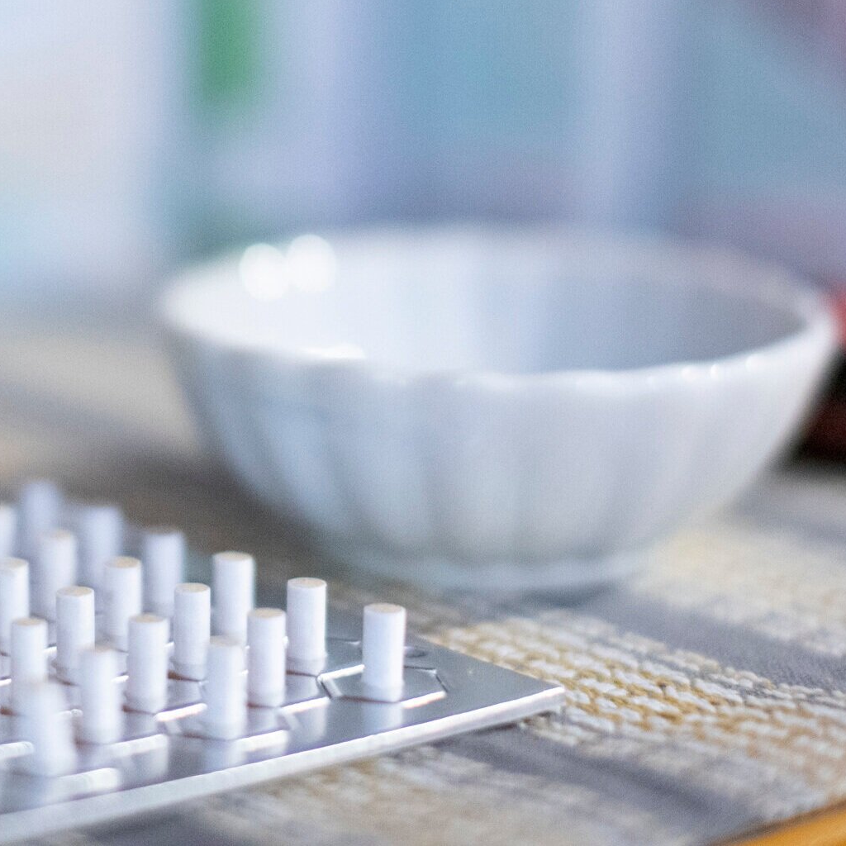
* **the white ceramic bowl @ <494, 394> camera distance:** 530 mm
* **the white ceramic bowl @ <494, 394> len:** 106 mm
